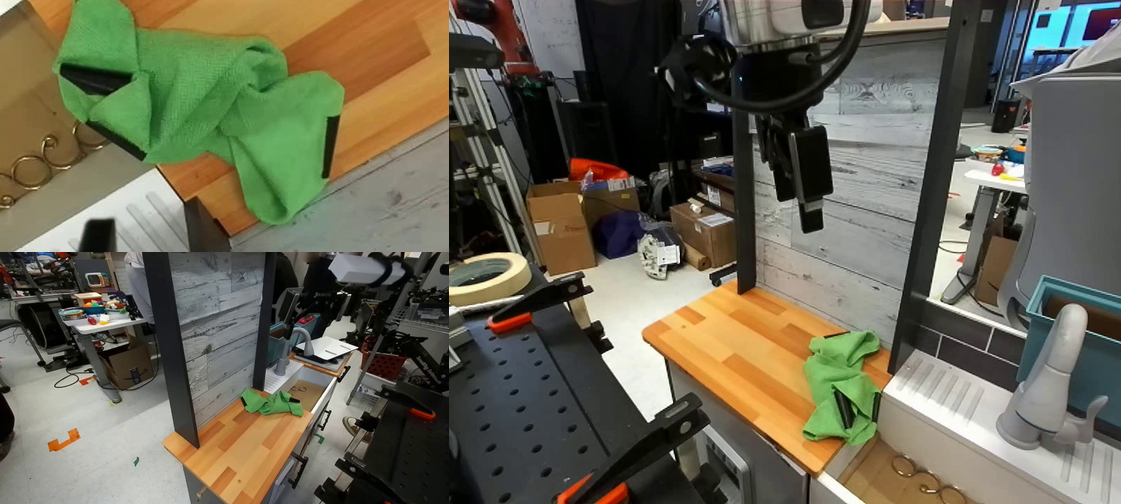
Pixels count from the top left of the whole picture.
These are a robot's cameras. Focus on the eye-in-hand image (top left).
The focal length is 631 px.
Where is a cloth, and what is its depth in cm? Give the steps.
Pixel: (197, 94)
Edge pixels: (67, 30), (331, 164)
Size in the image = sqrt((331 - 67)**2 + (164 - 30)**2) = 296 px
Actual size ~ 20.2 cm
Distance from the camera = focal length * actual size / size in the image = 631 * 20.2 / 296 = 43.1 cm
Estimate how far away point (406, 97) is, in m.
0.442
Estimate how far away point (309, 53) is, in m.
0.425
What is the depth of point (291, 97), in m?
0.419
